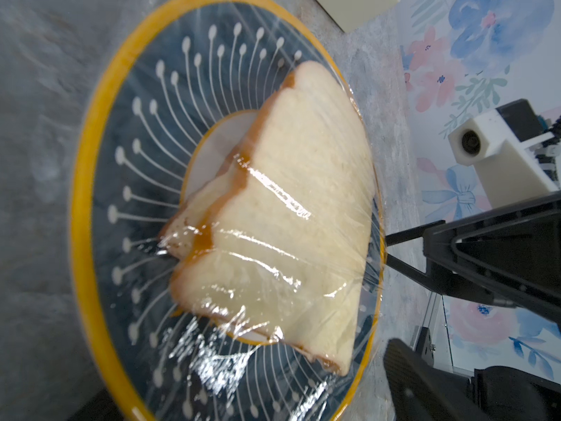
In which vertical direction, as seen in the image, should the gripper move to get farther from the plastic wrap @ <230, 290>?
down
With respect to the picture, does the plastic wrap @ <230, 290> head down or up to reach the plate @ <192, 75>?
up
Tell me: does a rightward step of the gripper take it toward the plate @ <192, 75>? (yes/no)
no
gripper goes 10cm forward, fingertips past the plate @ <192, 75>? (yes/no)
yes
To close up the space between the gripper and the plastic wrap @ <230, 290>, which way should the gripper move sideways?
left
